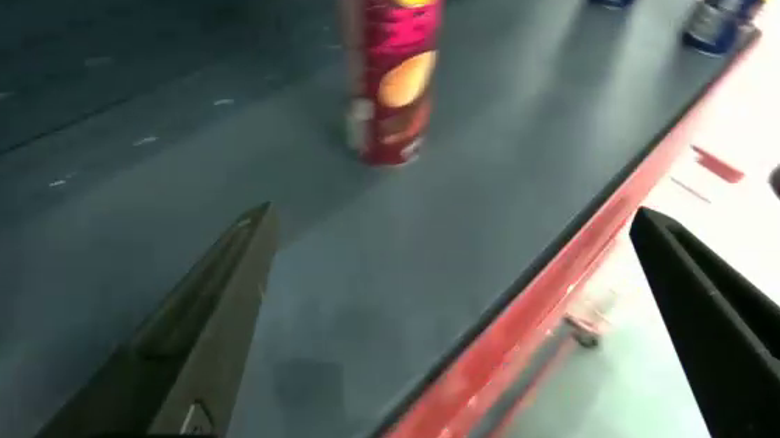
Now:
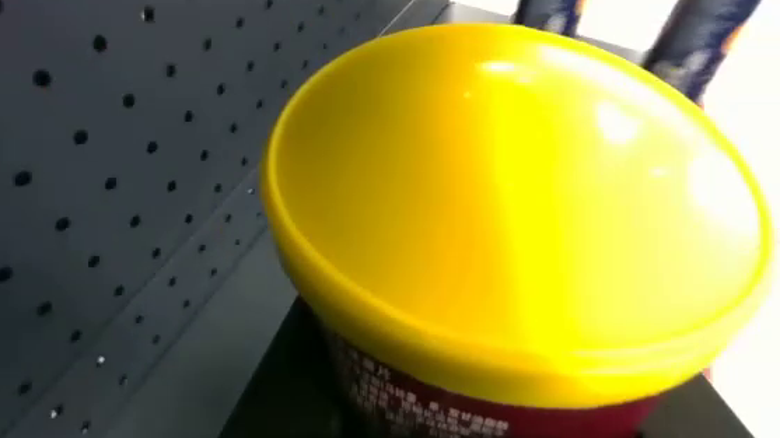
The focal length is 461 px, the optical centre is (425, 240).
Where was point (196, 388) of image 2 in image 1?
[310, 103]
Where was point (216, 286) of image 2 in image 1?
[337, 64]
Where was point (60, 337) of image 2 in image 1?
[260, 32]
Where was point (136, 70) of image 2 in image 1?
out of view
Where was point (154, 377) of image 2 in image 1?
[291, 92]
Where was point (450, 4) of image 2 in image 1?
out of view
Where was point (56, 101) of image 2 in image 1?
out of view
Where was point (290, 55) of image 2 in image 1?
out of view
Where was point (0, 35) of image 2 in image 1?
out of view
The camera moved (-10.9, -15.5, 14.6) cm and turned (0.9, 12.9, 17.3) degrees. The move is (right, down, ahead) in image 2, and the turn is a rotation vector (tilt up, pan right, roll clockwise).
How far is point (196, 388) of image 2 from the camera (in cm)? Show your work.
Same point in image 1: (310, 103)
Lens distortion: small
Without the rotation = (310, 103) rotated by (-0.9, -12.9, -17.3) degrees = (154, 158)
Disparity in y = 158 - 388 = -230 px
Pixels from centre = 158 - 240 = -82 px
Depth = (focal length * move down - pixels from centre * move ahead) / disparity = (461 * (-15.5) - (-82) * 14.6) / (-230) = (-7145.5 - (-1197.2)) / (-230) = -5948.3 / (-230) = 25.9 cm
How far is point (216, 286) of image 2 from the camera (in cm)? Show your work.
Same point in image 1: (337, 64)
Lens distortion: small
Without the rotation = (337, 64) rotated by (-0.9, -12.9, -17.3) degrees = (172, 111)
Disparity in y = 111 - 286 = -175 px
Pixels from centre = 111 - 240 = -129 px
Depth = (focal length * move down - pixels from centre * move ahead) / disparity = (461 * (-15.5) - (-129) * 14.6) / (-175) = (-7145.5 - (-1883.4)) / (-175) = -5262.1 / (-175) = 30.1 cm
